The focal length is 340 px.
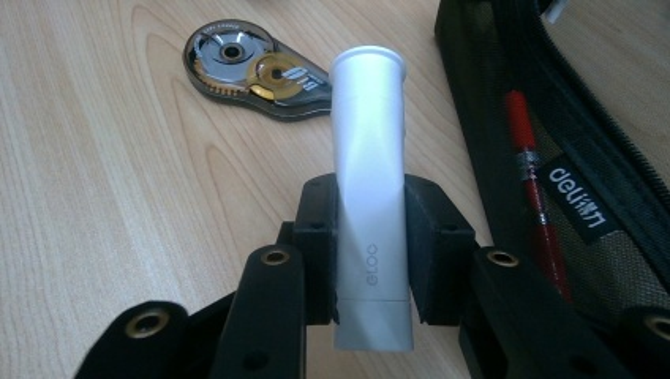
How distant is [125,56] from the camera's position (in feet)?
0.62

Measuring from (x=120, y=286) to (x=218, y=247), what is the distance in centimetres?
3.9

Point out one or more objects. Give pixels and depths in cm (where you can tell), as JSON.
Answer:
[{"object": "black mesh pencil case", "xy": [569, 142]}, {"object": "grey correction-tape dispenser", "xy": [252, 70], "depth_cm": 17.4}, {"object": "white tube-shaped stick", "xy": [368, 182], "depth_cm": 9.8}, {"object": "red pen", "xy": [534, 190], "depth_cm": 10.4}]

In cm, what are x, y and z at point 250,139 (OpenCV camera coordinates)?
(-4.1, -2.5, 17.0)

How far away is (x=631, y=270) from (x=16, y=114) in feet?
0.82

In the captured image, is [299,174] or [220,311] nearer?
[220,311]

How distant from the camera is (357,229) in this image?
0.310 ft

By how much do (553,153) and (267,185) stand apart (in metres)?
0.11

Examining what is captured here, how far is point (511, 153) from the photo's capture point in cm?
11.8

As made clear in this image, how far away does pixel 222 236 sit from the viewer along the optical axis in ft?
0.48

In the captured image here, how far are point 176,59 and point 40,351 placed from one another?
5.88 inches

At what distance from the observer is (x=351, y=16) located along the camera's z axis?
0.726ft

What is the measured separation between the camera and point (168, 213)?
14.9 centimetres

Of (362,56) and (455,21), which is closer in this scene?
(362,56)

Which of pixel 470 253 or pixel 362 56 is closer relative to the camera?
pixel 470 253

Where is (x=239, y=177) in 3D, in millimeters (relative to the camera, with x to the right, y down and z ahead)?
(-44, -6, 160)

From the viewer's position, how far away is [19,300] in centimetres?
12.8

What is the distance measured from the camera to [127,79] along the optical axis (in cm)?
18.2
